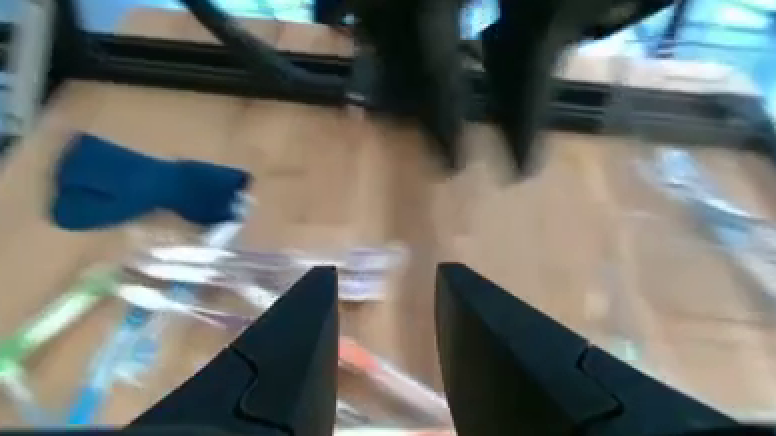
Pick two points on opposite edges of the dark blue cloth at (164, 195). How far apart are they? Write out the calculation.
Real size ≈ 17.4 cm
Opposite edges: (52, 177), (246, 209)
Size in pixels = √((246 - 52)² + (209 - 177)²) = 197 px
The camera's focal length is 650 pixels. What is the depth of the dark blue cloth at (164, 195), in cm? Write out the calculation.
Distance = focal length · real size / size in pixels = 650 · 17.4 / 197 = 57.4 cm
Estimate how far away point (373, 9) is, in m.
0.24
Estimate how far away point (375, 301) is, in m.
0.47
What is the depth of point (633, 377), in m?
0.07
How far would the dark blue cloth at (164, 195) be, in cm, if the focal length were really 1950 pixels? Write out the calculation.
Distance = focal length · real size / size in pixels = 1950 · 17.4 / 197 = 172.2 cm
